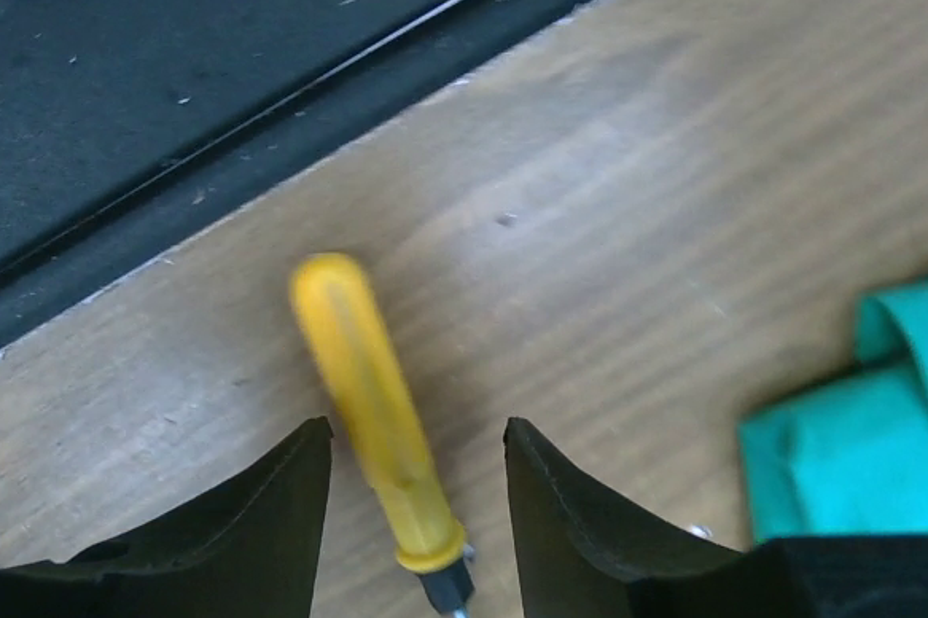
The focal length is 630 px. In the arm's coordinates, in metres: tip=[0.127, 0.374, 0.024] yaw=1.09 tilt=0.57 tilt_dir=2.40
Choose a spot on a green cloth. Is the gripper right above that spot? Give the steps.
Green cloth: pixel (846, 457)
Going straight down, the gripper lands at: (416, 433)
Offset right in the picture ≈ 0.107 m
Offset up in the picture ≈ -0.011 m
Picture right, in the arm's axes = (cos(yaw), sin(yaw)) = (cos(1.09), sin(1.09)) = (0.462, 0.887)
Picture up, in the arm's axes = (-sin(yaw), cos(yaw)) = (-0.887, 0.462)
Move = offset right × picture right + offset up × picture up = 0.107 × (0.462, 0.887) + (-0.011) × (-0.887, 0.462) = (0.059, 0.090) m
New position = tip + move = (0.127, 0.374) + (0.059, 0.090) = (0.186, 0.464) m
Length of the move = √(0.059² + 0.090²) = 0.108 m
Lined up (within 0.02 m)? 0.108 ≥ 0.02, so no
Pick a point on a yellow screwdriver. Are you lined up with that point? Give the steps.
Yellow screwdriver: pixel (330, 292)
Going straight down, the gripper lands at: (416, 433)
Offset right in the picture ≈ -0.017 m
Offset up in the picture ≈ 0.035 m
Picture right, in the arm's axes = (cos(yaw), sin(yaw)) = (cos(1.09), sin(1.09)) = (0.462, 0.887)
Picture up, in the arm's axes = (-sin(yaw), cos(yaw)) = (-0.887, 0.462)
Move = offset right × picture right + offset up × picture up = -0.017 × (0.462, 0.887) + 0.035 × (-0.887, 0.462) = (-0.039, 0.001) m
New position = tip + move = (0.127, 0.374) + (-0.039, 0.001) = (0.088, 0.375) m
Length of the move = √((-0.039)² + 0.001²) = 0.039 m
Lined up (within 0.02 m)? 0.039 ≥ 0.02, so no
